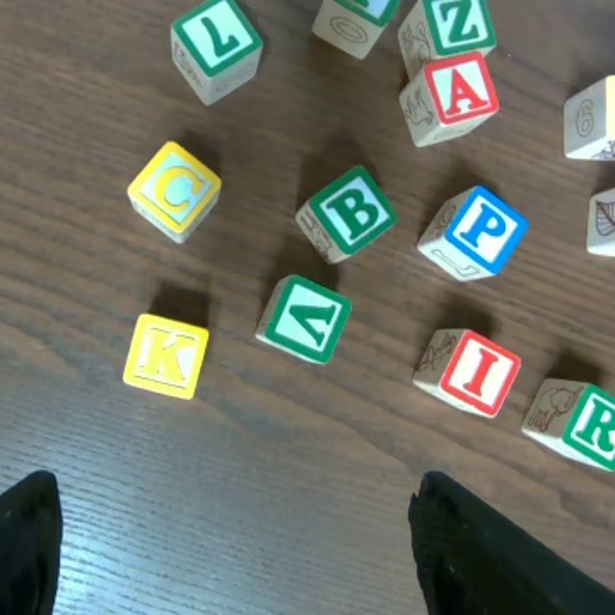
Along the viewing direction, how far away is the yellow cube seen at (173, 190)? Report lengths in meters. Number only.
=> 0.233
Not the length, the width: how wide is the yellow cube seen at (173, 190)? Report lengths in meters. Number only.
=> 0.031
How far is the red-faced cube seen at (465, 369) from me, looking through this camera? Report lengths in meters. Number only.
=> 0.240
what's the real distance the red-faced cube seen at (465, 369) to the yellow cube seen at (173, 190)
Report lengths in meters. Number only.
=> 0.147
